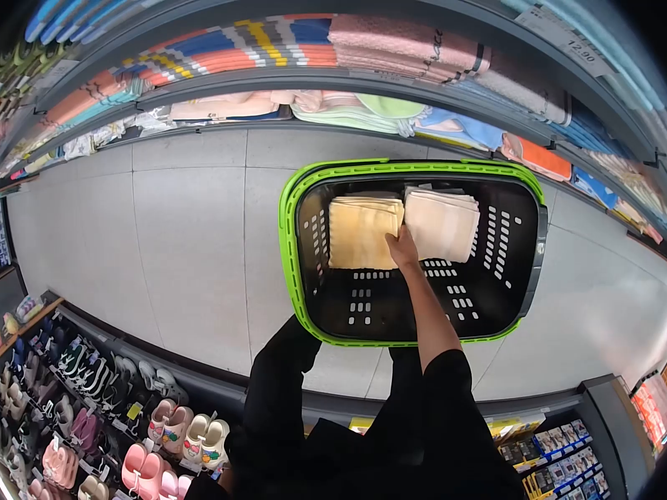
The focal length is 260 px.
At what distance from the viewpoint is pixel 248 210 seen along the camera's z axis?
2.882 ft

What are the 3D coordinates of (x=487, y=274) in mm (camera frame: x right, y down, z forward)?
(398, 58, 572)

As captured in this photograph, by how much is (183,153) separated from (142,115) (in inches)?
9.51

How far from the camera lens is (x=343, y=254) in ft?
2.111

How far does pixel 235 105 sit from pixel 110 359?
1.884m

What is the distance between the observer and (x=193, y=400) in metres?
1.160

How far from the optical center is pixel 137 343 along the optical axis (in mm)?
1214

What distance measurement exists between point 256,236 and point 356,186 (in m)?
0.402

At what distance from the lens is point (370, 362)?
3.536 ft

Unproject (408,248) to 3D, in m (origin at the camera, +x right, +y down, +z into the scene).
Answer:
(0.165, -0.003, 0.548)

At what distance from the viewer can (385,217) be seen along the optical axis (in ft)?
1.982

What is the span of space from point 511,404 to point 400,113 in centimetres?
150.3

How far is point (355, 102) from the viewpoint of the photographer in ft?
1.688

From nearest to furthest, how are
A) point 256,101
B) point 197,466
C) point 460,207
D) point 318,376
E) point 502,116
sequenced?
point 502,116 < point 256,101 < point 460,207 < point 197,466 < point 318,376

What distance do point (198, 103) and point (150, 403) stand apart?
4.660ft

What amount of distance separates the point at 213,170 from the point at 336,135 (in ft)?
1.507

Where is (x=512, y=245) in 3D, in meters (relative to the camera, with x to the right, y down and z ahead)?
(0.400, -0.017, 0.468)

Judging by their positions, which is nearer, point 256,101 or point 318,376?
point 256,101

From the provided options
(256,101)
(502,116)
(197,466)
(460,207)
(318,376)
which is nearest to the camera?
(502,116)

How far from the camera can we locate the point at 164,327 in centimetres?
114.6

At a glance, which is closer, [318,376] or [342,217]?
[342,217]

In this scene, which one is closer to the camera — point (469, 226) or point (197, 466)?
point (469, 226)

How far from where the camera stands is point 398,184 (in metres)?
0.749
